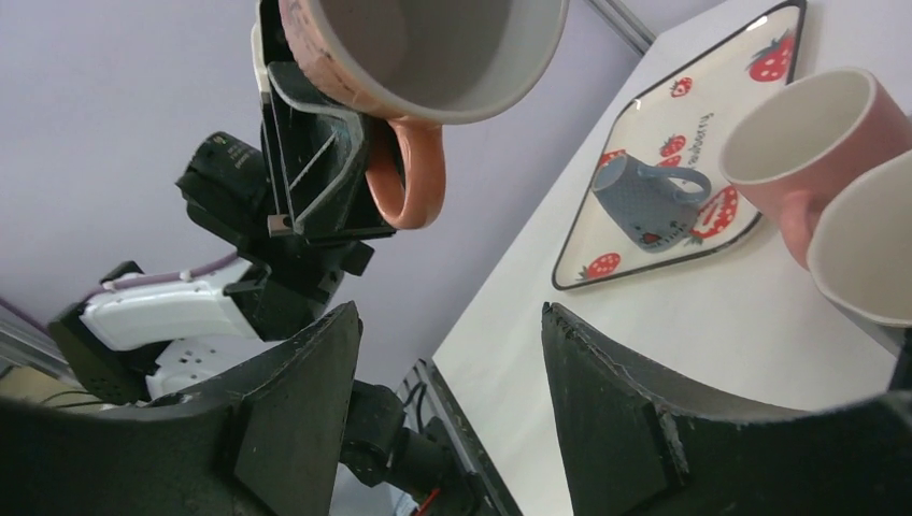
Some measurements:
A person stands across from the camera looking straight at it. To that person, is the blue mug near <647, 204> on the right or left side of the glossy ceramic pink mug near <815, 134>?

Right.

With the camera turned upside down around its lens axis, which side of the glossy ceramic pink mug near <815, 134> would the blue mug near <647, 204> be on, right or left?

Right.

